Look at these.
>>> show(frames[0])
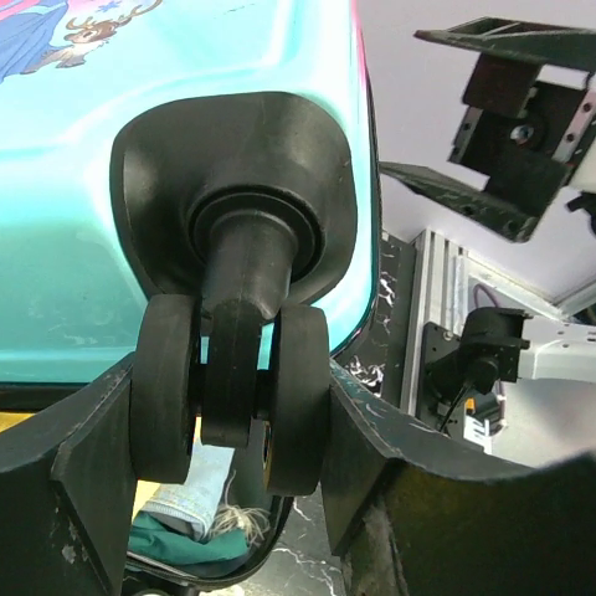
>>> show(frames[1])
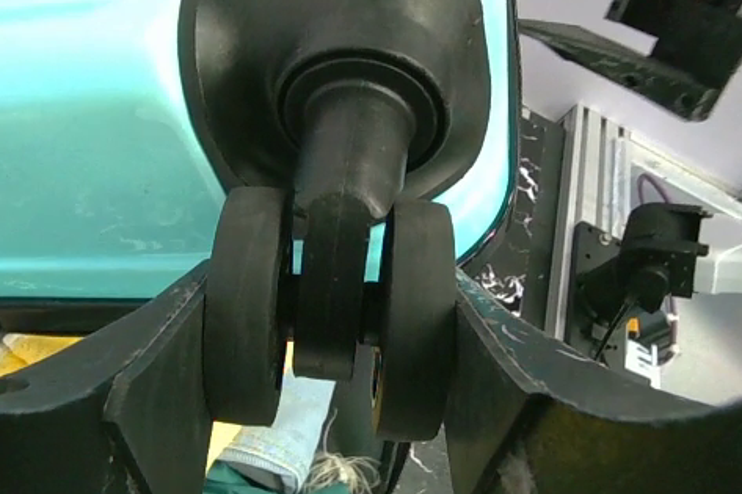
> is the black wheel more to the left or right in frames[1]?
Left
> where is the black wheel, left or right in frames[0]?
Left
